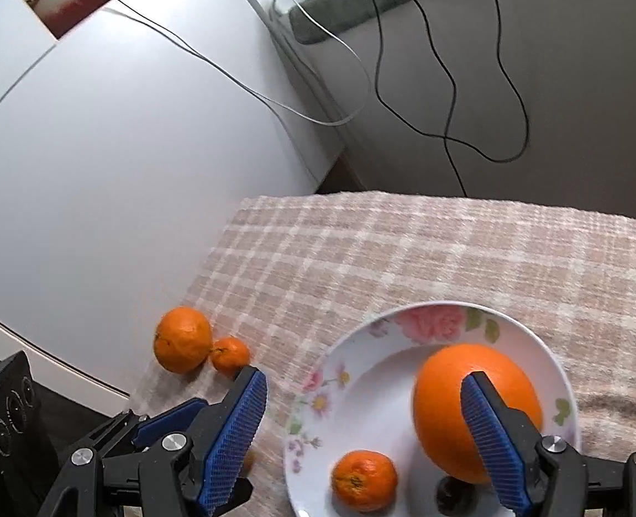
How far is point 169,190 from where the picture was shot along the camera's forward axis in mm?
454

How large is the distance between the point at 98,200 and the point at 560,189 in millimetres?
717

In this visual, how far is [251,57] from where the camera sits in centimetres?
51.0

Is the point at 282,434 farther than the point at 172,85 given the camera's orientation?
No

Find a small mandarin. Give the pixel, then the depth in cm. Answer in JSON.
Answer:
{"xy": [364, 478], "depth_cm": 15.6}

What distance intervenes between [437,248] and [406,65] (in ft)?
1.098

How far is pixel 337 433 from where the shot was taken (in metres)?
0.205

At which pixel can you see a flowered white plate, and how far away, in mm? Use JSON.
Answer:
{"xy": [358, 395], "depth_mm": 215}

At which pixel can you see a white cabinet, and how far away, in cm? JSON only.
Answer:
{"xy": [111, 159], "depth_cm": 38.2}

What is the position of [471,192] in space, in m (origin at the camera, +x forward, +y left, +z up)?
(0.595, -0.288, 0.131)

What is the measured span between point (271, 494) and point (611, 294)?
0.945 ft

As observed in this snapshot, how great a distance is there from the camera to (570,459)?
0.175 feet

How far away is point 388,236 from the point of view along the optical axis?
30.8cm

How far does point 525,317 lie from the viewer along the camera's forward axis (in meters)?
0.195

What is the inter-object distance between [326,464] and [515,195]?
0.562 metres

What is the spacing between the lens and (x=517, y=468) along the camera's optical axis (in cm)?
5.7

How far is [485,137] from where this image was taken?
0.485m

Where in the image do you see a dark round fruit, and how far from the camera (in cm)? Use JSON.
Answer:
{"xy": [452, 498], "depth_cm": 14.1}

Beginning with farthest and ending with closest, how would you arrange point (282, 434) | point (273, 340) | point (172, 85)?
1. point (172, 85)
2. point (273, 340)
3. point (282, 434)

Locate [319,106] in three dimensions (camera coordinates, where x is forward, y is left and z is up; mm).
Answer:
(637, 4, 305)

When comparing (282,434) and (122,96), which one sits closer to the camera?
(282,434)
